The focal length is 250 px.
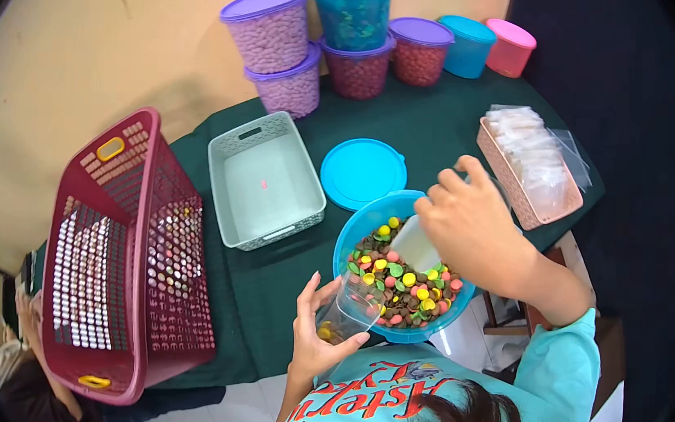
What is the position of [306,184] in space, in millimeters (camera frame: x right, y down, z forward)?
(-75, -63, 596)

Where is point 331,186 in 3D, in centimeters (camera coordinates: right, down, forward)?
(-1.4, -5.6, 58.7)

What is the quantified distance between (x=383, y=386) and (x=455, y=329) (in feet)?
3.653

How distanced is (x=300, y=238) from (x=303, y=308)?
29.3 centimetres

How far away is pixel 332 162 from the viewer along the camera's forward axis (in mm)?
598

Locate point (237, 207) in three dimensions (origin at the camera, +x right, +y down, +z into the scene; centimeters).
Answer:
(-24.2, -0.9, 58.1)

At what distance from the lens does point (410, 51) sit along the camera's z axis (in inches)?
24.91

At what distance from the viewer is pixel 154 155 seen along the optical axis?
0.346 m

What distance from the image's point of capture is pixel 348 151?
0.598 meters

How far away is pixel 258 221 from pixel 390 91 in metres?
0.509

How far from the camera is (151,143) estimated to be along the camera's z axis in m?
0.346

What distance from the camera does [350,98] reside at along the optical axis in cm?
66.8

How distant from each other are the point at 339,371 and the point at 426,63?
0.798 metres

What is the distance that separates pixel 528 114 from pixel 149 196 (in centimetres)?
87.8

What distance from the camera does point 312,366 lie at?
25.7 cm

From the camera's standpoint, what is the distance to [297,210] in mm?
570

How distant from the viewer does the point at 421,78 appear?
2.076ft

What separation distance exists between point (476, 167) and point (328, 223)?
1.360 ft
